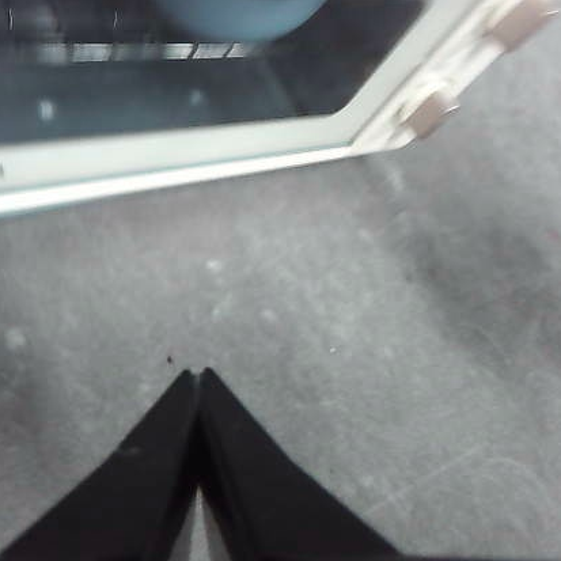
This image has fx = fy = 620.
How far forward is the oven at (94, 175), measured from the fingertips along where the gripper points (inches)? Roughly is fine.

Roughly 8 in.

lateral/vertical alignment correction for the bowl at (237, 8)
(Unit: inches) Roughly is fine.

Right by 1 in and up by 3 in.

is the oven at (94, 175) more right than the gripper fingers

No.

